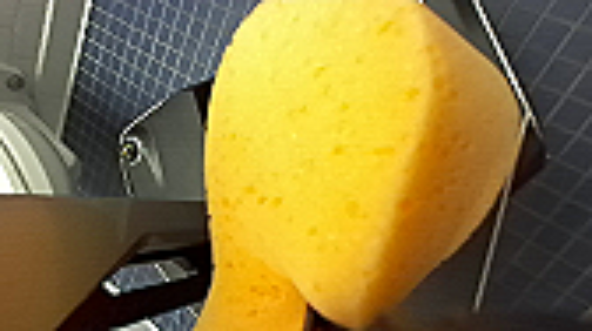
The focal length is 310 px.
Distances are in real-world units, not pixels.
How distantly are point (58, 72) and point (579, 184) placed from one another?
1.432 meters

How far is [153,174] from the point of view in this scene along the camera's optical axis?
0.583 metres

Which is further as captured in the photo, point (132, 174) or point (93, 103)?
point (93, 103)

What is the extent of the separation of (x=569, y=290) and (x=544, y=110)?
347mm

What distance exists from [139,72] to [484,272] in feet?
3.274

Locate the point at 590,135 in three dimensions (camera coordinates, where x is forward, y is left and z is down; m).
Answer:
(0.540, -0.536, -0.058)

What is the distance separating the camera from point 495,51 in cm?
33.8

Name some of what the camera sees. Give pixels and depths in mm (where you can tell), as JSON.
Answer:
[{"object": "blue tiled floor", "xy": [565, 220], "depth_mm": 571}, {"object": "orange sponge", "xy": [354, 167]}]

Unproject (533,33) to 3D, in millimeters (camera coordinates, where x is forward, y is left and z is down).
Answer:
(549, -444, -243)

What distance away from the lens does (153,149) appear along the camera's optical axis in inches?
22.91

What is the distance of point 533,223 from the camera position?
1.936 ft

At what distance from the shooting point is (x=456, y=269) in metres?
0.353

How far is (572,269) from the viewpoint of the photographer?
577mm

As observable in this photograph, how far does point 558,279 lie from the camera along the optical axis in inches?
23.12

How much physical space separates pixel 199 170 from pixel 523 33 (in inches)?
24.96

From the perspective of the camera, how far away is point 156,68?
916 mm

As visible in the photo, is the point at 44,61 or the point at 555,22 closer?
the point at 555,22
